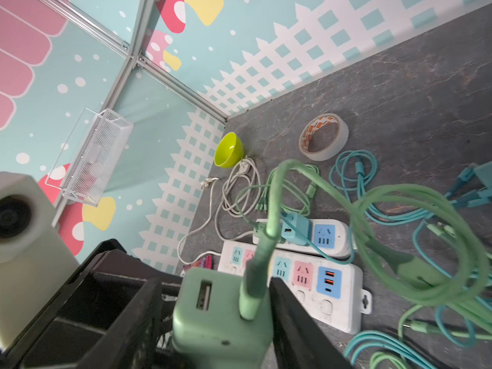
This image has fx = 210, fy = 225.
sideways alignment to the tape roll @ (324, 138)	right 8.9 inches
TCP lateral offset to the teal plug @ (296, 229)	right 4.9 inches
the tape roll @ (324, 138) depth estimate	17.2 inches
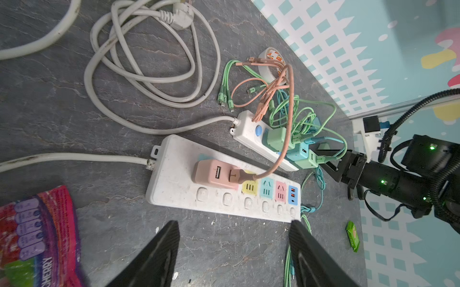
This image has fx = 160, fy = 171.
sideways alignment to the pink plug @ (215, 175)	left 0.7 inches
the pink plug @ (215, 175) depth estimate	6.8 inches
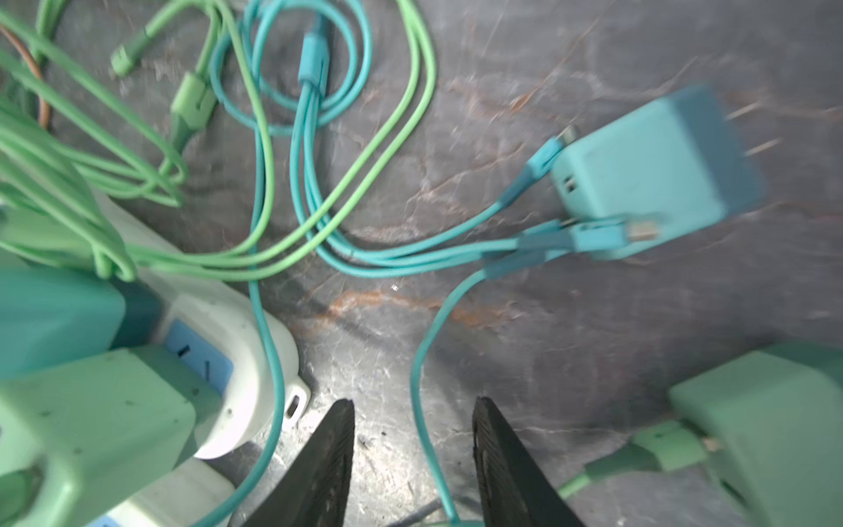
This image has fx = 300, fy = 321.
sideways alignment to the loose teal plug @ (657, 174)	right 3.1 inches
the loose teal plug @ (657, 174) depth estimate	3.8 inches
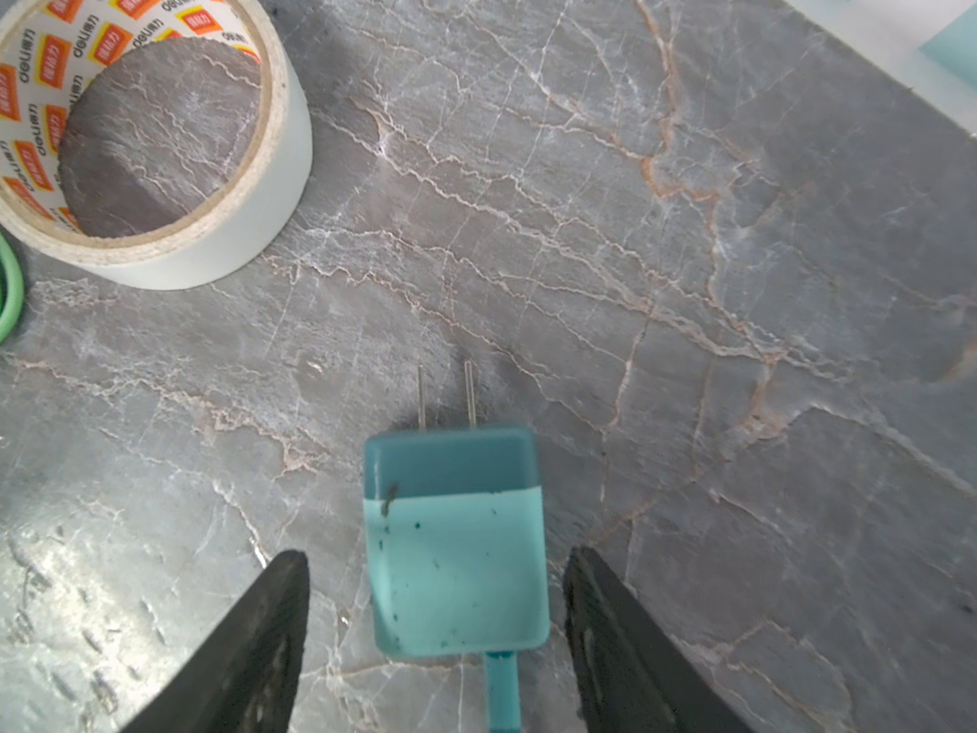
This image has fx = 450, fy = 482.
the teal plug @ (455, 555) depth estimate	4.1 inches
